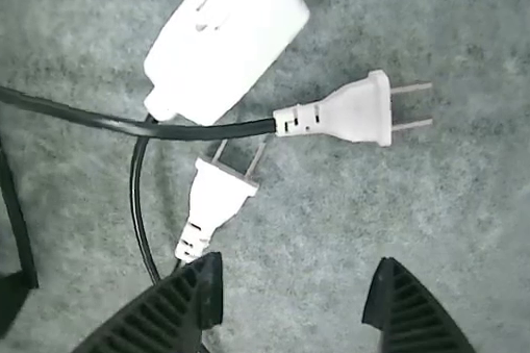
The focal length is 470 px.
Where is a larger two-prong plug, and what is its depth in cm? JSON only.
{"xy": [351, 116], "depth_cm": 15.8}
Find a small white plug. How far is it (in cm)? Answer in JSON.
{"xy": [216, 199], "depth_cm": 16.9}
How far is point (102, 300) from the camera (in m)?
0.20
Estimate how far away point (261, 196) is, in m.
0.18
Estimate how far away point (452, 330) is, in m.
0.10
